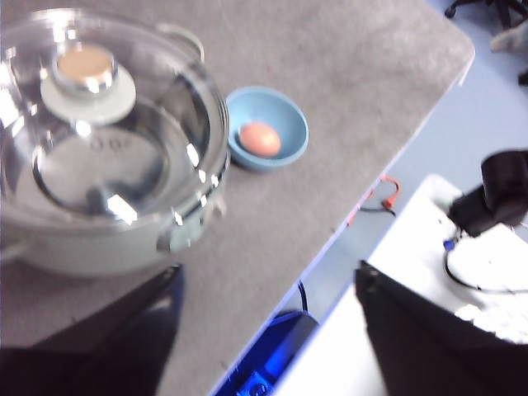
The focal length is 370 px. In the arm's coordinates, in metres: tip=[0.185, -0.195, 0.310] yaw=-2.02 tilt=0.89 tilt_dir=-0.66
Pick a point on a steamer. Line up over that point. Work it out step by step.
Steamer: pixel (100, 239)
Spot straight below the gripper: (198, 363)
Offset right in the image ≈ -0.094 m
Offset up in the image ≈ 0.076 m
Image right, in the arm's axes = (cos(yaw), sin(yaw)) = (cos(-2.02), sin(-2.02)) = (-0.434, -0.901)
Image up, in the arm's axes = (-sin(yaw), cos(yaw)) = (0.901, -0.434)
Move = offset right · image right + offset up · image up = -0.094 · (-0.434, -0.901) + 0.076 · (0.901, -0.434) = (0.109, 0.052) m
Target = tip + move = (0.185, -0.195) + (0.109, 0.052) = (0.294, -0.143) m
Distance to move = √(0.109² + 0.052²) = 0.121 m
Lined up already (within 0.02 m)? 0.121 ≥ 0.02, so no
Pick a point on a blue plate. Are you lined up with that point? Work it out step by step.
Blue plate: pixel (294, 123)
Spot straight below the gripper: (198, 363)
Offset right in the image ≈ 0.096 m
Offset up in the image ≈ 0.295 m
Image right, in the arm's axes = (cos(yaw), sin(yaw)) = (cos(-2.02), sin(-2.02)) = (-0.434, -0.901)
Image up, in the arm's axes = (-sin(yaw), cos(yaw)) = (0.901, -0.434)
Move = offset right · image right + offset up · image up = 0.096 · (-0.434, -0.901) + 0.295 · (0.901, -0.434) = (0.224, -0.215) m
Target = tip + move = (0.185, -0.195) + (0.224, -0.215) = (0.409, -0.410) m
Distance to move = √(0.224² + (-0.215)²) = 0.310 m
Lined up (within 0.02 m)? 0.310 ≥ 0.02, so no
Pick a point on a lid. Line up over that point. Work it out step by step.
Lid: pixel (108, 139)
Spot straight below the gripper: (198, 363)
Offset right in the image ≈ -0.125 m
Offset up in the image ≈ 0.225 m
Image right, in the arm's axes = (cos(yaw), sin(yaw)) = (cos(-2.02), sin(-2.02)) = (-0.434, -0.901)
Image up, in the arm's axes = (-sin(yaw), cos(yaw)) = (0.901, -0.434)
Move = offset right · image right + offset up · image up = -0.125 · (-0.434, -0.901) + 0.225 · (0.901, -0.434) = (0.257, 0.015) m
Target = tip + move = (0.185, -0.195) + (0.257, 0.015) = (0.442, -0.180) m
Distance to move = √(0.257² + 0.015²) = 0.257 m
Lined up already (within 0.02 m)? 0.257 ≥ 0.02, so no
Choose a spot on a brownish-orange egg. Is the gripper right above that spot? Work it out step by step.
Brownish-orange egg: pixel (258, 138)
Spot straight below the gripper: (198, 363)
Offset right in the image ≈ 0.049 m
Offset up in the image ≈ 0.267 m
Image right, in the arm's axes = (cos(yaw), sin(yaw)) = (cos(-2.02), sin(-2.02)) = (-0.434, -0.901)
Image up, in the arm's axes = (-sin(yaw), cos(yaw)) = (0.901, -0.434)
Move = offset right · image right + offset up · image up = 0.049 · (-0.434, -0.901) + 0.267 · (0.901, -0.434) = (0.219, -0.160) m
Target = tip + move = (0.185, -0.195) + (0.219, -0.160) = (0.404, -0.355) m
Distance to move = √(0.219² + (-0.160)²) = 0.271 m
Lined up (within 0.02 m)? 0.271 ≥ 0.02, so no
